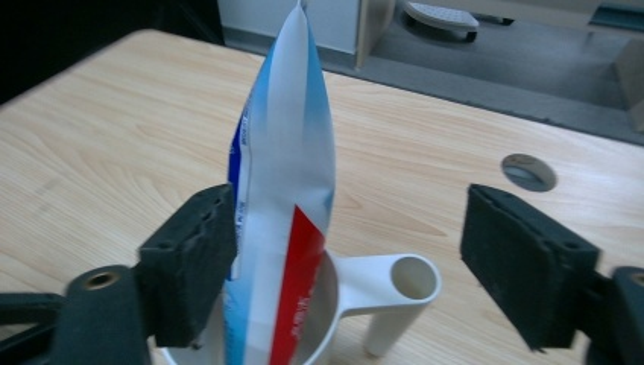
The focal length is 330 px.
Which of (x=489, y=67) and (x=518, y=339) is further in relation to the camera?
(x=489, y=67)

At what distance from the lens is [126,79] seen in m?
0.412

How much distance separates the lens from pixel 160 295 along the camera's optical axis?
2.50 inches

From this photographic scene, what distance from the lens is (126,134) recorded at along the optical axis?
343mm

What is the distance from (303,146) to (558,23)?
4.792 ft

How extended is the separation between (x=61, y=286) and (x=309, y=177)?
23.0 cm

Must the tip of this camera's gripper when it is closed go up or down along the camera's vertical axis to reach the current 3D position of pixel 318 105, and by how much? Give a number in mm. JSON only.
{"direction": "up", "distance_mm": 31}

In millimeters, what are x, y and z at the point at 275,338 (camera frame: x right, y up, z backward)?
(-20, -70, -147)

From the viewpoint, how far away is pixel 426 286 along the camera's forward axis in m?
0.143

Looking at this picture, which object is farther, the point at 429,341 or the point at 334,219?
the point at 334,219

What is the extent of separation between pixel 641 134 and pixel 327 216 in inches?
66.25

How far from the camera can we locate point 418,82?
1.492m

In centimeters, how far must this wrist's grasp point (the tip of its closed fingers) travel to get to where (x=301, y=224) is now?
2.1

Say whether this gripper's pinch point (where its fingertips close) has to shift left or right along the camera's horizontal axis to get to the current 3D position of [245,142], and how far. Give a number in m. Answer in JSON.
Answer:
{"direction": "left", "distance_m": 0.031}

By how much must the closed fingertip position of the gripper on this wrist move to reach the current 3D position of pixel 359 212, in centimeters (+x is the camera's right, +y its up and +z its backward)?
(2.3, -1.9, -16.9)

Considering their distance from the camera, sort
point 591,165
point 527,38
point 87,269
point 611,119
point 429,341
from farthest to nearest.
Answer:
point 527,38
point 611,119
point 591,165
point 87,269
point 429,341

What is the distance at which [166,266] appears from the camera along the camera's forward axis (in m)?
0.062

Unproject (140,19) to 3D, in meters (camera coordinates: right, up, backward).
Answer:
(-0.713, 0.642, -1.290)

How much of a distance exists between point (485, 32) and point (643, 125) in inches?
35.37

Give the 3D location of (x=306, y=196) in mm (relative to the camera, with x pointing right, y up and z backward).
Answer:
(-5, -5, -114)

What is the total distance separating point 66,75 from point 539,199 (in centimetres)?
55.7

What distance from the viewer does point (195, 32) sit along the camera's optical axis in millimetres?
1422

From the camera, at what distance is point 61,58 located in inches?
45.52

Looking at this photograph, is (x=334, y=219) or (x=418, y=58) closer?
(x=334, y=219)

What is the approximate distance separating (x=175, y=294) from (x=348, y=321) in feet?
0.584

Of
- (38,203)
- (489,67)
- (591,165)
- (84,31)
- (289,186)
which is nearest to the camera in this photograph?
(289,186)

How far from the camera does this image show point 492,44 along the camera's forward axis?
172.7cm
